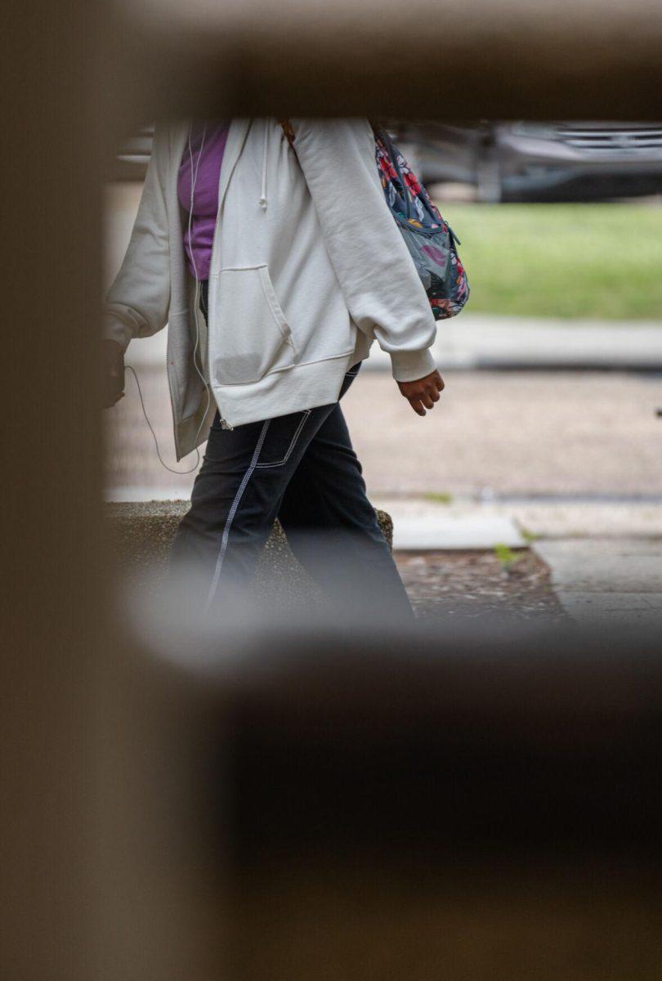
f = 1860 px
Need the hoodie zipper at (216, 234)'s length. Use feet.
2.0
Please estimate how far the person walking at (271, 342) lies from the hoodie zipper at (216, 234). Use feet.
0.8
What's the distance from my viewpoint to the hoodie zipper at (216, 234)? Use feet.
11.9
